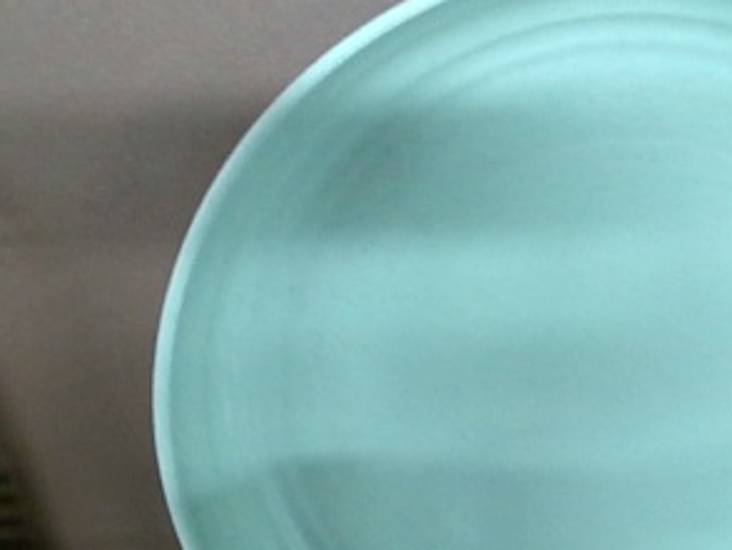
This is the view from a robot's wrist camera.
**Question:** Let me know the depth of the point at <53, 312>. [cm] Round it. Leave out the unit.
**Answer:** 23

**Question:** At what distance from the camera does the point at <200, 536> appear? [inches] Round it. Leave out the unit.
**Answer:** 8

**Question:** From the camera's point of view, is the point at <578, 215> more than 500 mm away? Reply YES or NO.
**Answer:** NO.

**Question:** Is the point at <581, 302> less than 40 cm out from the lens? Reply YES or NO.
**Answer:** YES.

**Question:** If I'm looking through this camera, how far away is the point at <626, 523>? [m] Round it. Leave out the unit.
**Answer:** 0.22

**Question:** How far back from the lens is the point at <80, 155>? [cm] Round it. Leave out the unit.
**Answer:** 22

